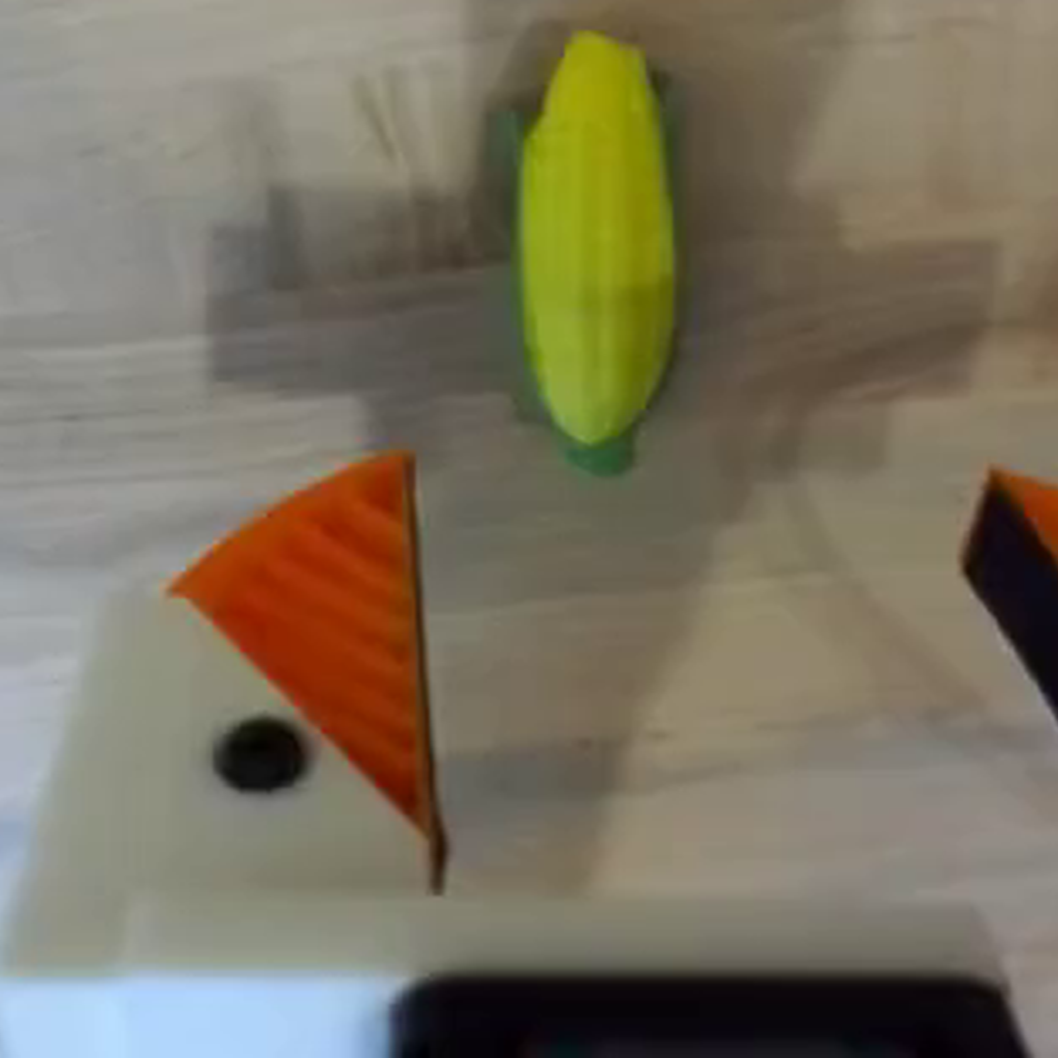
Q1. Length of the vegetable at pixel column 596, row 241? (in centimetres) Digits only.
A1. 9.3

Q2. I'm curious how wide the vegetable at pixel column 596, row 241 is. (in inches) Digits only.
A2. 1.3

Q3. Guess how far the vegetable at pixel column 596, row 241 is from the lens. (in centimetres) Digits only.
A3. 25.2

